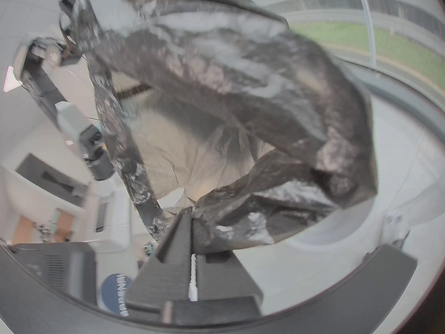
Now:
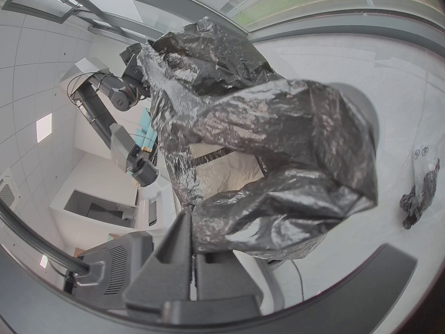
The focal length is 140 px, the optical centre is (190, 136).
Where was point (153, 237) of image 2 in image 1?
[96, 254]
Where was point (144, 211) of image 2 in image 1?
[92, 210]
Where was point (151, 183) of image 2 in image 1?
[106, 178]
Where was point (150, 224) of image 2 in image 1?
[97, 230]
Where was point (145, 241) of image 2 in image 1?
[87, 258]
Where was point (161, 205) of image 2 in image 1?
[112, 210]
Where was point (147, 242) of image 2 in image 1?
[89, 259]
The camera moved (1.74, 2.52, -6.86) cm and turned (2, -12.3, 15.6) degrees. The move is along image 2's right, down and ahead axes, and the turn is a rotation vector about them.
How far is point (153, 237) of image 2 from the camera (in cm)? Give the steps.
Match in image 1: (96, 254)
Lens distortion: too large to triangulate
Depth ≈ 25.0 cm
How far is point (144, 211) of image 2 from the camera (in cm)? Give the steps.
Match in image 1: (92, 210)
Lens distortion: too large to triangulate
Depth ≈ 40.6 cm
